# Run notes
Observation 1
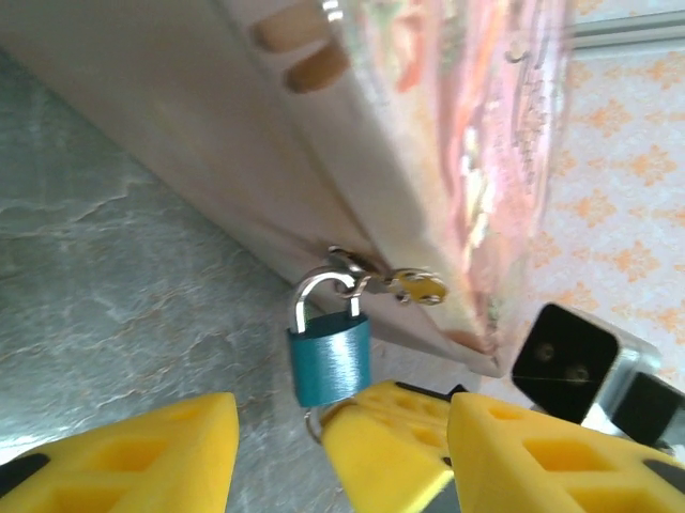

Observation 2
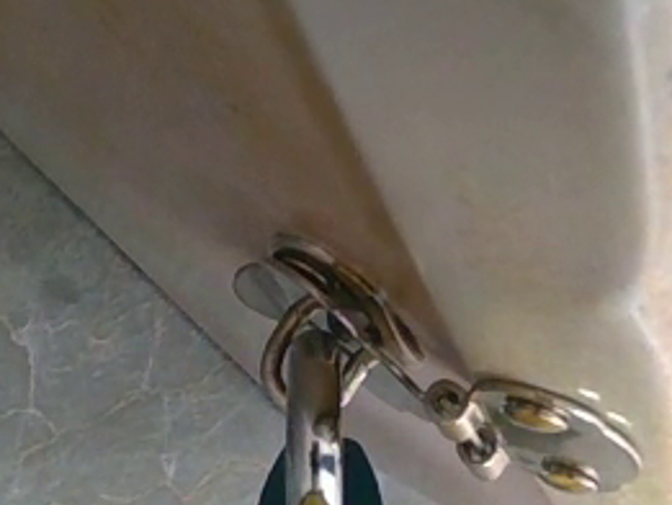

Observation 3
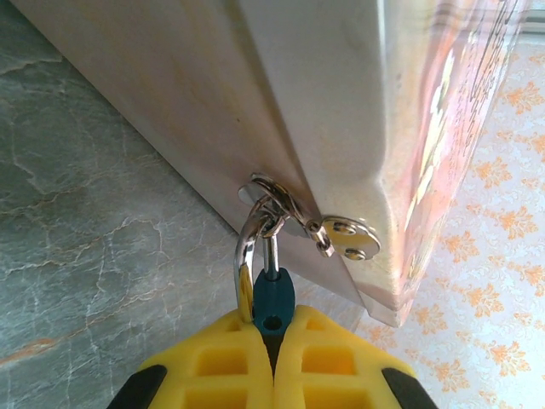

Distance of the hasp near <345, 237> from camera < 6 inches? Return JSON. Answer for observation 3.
{"value": true}

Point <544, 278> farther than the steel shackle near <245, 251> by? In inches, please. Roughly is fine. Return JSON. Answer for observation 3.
{"value_in": 18}

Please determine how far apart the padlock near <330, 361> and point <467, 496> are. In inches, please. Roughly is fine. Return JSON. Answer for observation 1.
{"value_in": 2}

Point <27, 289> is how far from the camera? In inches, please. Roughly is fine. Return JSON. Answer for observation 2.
{"value_in": 5}

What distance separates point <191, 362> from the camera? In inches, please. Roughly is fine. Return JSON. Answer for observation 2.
{"value_in": 7}

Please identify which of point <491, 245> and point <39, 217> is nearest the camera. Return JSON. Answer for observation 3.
{"value": "point <39, 217>"}

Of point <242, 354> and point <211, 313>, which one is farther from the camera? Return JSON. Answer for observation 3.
{"value": "point <211, 313>"}

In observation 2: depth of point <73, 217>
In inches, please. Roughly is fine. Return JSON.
{"value_in": 5}

